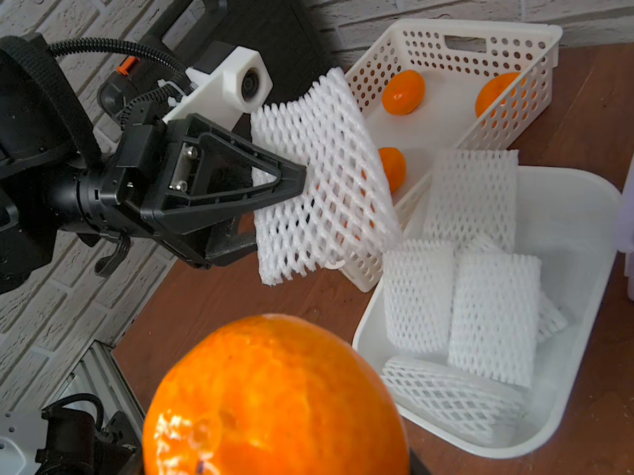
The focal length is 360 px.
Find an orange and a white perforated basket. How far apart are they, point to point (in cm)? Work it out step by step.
Orange: at (277, 462), depth ~ 6.5 cm
White perforated basket: at (426, 46), depth ~ 52.8 cm
Difference in the image plane ~ 39.7 cm
Depth difference = 52.8 - 6.5 = 46.3 cm
Straight-line distance = sqrt(difference in the image plane**2 + depth difference**2) = sqrt(39.7**2 + 46.3**2) = 61.0 cm
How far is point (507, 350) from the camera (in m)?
0.287
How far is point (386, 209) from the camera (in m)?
0.178
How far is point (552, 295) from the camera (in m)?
0.321
